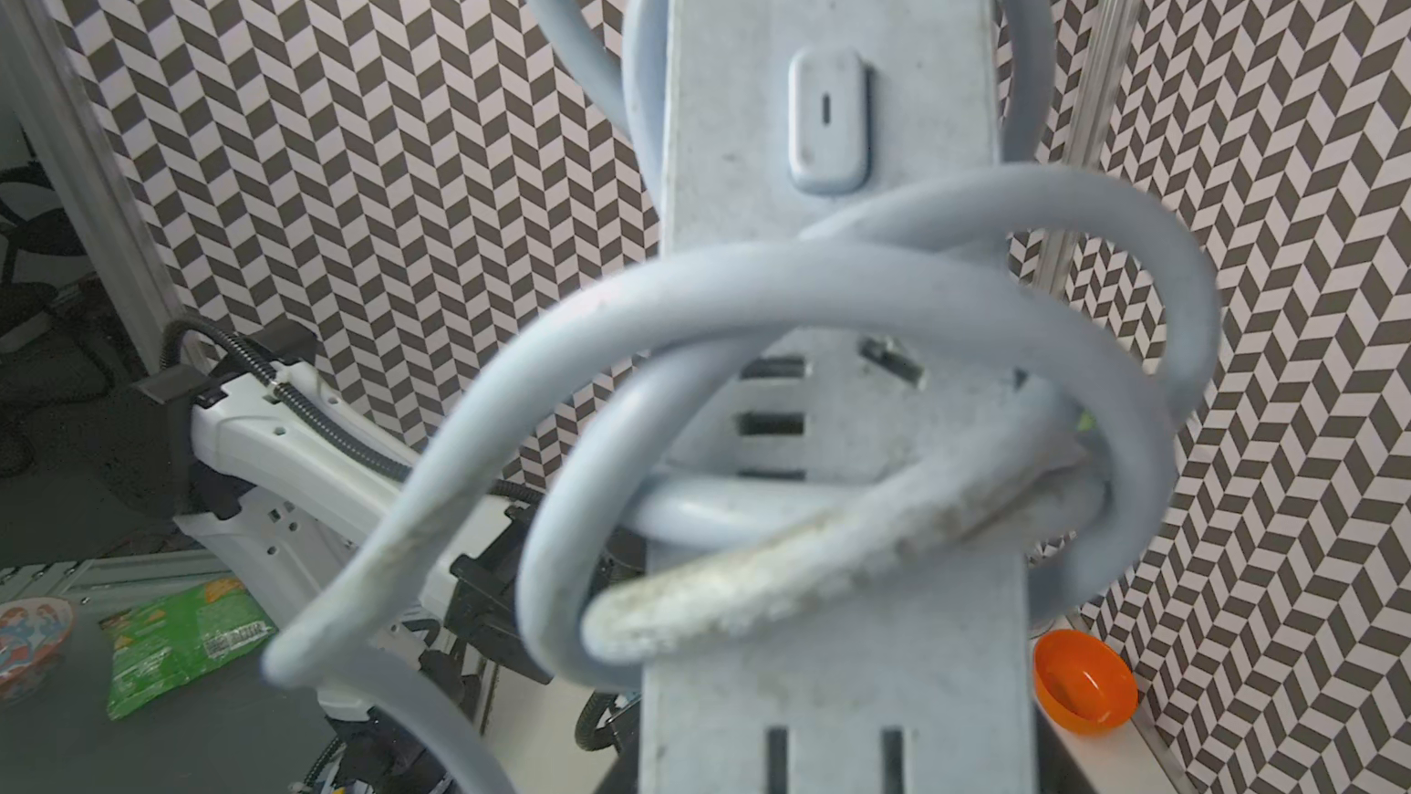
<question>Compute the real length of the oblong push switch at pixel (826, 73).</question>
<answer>1.8 cm</answer>
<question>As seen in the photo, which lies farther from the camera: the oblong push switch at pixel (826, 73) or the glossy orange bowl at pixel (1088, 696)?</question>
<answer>the glossy orange bowl</answer>
